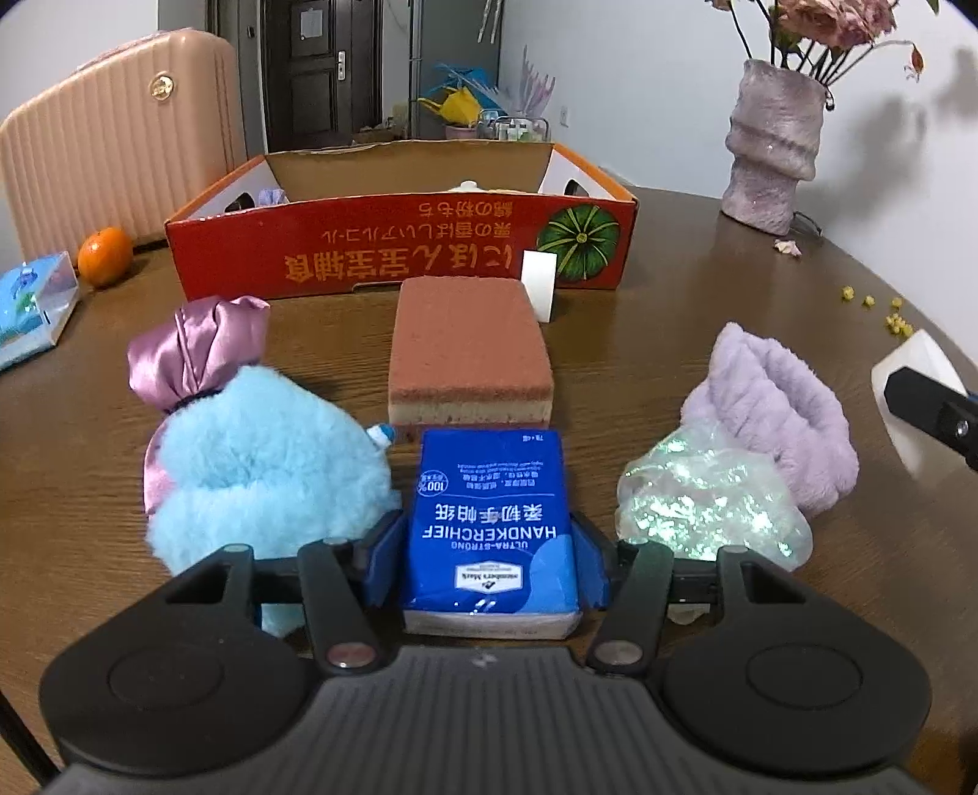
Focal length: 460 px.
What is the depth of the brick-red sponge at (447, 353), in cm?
20.2
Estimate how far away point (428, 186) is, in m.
0.452
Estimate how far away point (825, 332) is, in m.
0.315
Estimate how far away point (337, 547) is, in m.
0.103
